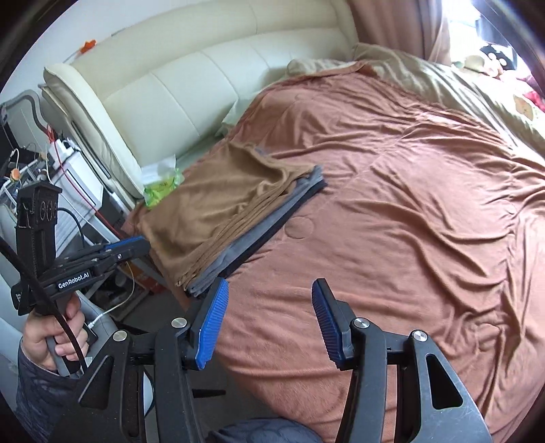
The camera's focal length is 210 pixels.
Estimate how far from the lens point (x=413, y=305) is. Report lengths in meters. 0.272
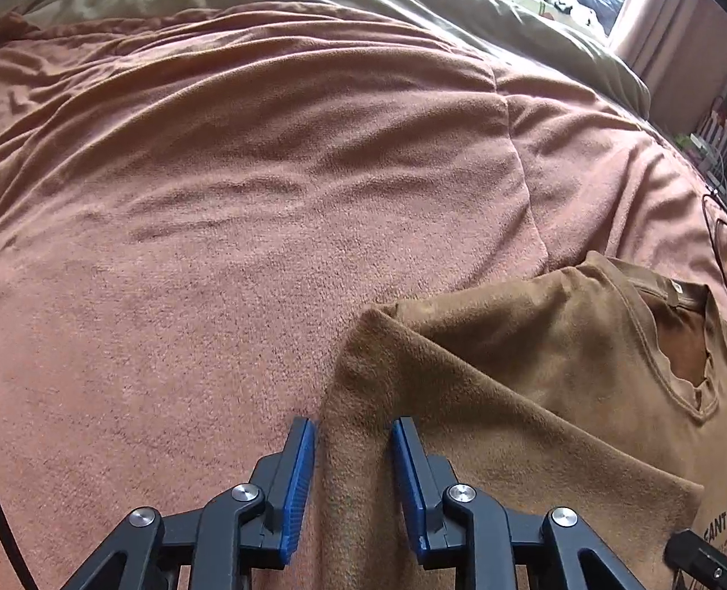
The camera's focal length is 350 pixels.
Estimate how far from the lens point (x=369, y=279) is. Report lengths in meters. 0.153
